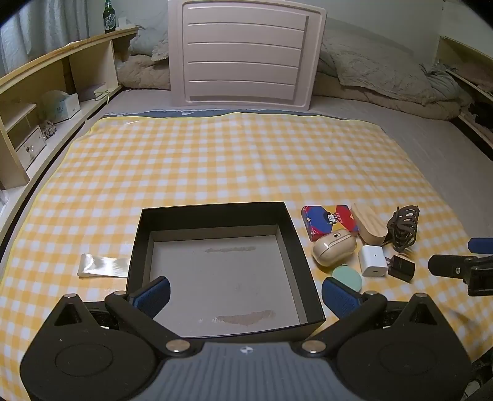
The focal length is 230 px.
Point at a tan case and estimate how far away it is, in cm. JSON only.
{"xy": [334, 246], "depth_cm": 31.4}
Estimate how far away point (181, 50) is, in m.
0.59
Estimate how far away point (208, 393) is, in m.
0.04
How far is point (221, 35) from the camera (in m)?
0.56
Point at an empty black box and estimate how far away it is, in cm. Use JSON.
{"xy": [215, 212], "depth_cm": 32.3}
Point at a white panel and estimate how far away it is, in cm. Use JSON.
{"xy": [246, 52], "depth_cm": 61.6}
